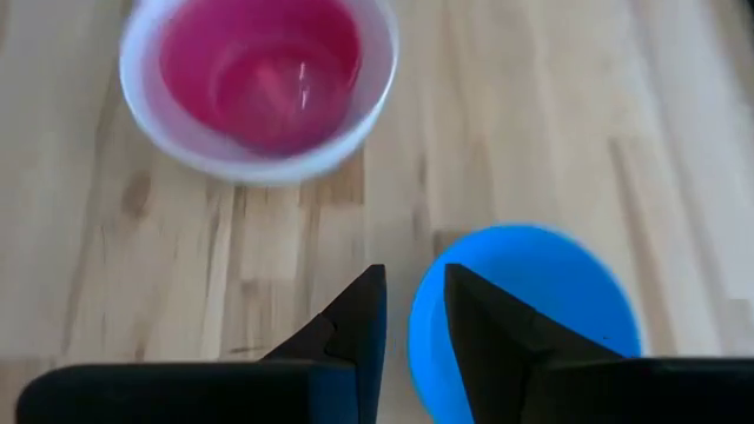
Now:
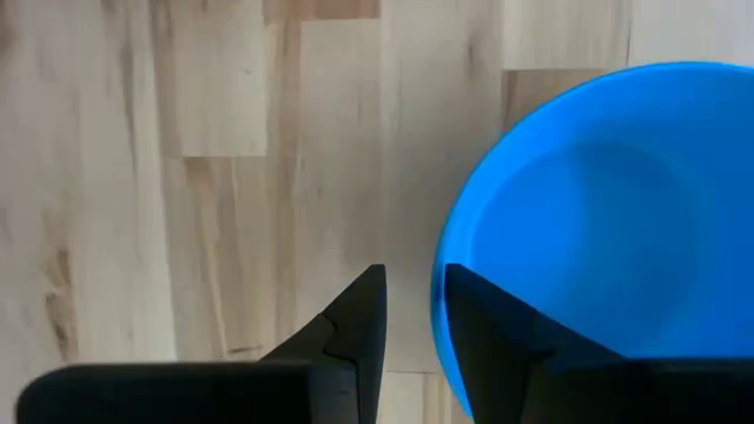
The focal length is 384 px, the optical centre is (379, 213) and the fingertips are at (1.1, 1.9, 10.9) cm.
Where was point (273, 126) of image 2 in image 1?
[301, 261]
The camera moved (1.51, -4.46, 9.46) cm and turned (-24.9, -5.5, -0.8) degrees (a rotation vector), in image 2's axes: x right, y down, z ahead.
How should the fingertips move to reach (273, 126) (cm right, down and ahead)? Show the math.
Same point in image 1: (301, 261)
Lens distortion: small
With the camera's turn undone = (301, 261) rotated by (24.9, 5.5, 0.8) degrees = (337, 89)
Disparity in x = 337 − 273 = 64 px
Pixels from centre = 337 − 379 = -42 px
Depth = (focal length × move right − pixels from centre × move ahead) ÷ disparity = (384 × 1.51 − (-42) × 9.46) ÷ 64 = (579.84 − (-397.32)) ÷ 64 = 977.16 ÷ 64 = 15.3 cm
Right of the camera = (x − centre x) × depth ÷ focal length = (273 − 379) × 15.3 ÷ 384 = -4.2 cm
Down from the camera = (y − centre y) × depth ÷ focal length = (126 − 213) × 15.3 ÷ 384 = -3.5 cm
Offset = (right, down, depth) − fingertips = (-4.2, -3.5, 15.3) − (1.1, 1.9, 10.9) = (-5.3, -5.4, 4.4) cm
Between the fingers? no
